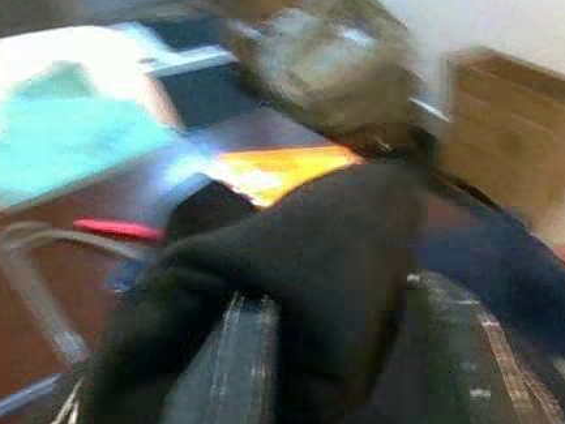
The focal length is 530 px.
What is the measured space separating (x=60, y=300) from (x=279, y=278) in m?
0.38

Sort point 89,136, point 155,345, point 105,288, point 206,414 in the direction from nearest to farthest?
point 206,414 < point 155,345 < point 105,288 < point 89,136

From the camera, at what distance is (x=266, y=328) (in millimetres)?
86

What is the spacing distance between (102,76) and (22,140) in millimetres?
192

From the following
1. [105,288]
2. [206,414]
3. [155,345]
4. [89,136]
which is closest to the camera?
[206,414]

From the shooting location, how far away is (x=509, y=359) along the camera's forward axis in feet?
0.26

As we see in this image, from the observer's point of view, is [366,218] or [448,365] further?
[366,218]

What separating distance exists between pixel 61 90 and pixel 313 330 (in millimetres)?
903

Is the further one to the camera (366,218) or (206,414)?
(366,218)

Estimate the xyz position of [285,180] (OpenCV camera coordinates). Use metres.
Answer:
(0.003, -0.031, 0.524)

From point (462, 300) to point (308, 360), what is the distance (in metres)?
0.03

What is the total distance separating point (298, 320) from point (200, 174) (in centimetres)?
48.6

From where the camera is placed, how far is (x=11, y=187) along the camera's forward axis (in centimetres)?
71.2

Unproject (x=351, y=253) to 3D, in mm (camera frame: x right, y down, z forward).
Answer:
(14, 9, 108)

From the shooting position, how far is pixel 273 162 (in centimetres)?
56.0

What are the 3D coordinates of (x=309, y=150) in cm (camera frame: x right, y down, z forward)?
(3.1, -6.7, 58.2)

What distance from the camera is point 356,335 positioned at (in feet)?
0.31

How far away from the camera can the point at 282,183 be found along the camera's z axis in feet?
1.71

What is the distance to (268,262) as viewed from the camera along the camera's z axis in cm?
9.7

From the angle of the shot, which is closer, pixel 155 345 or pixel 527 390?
pixel 527 390

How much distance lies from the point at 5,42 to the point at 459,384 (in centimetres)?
99.9

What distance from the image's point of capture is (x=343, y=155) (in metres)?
0.56

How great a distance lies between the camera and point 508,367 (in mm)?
77
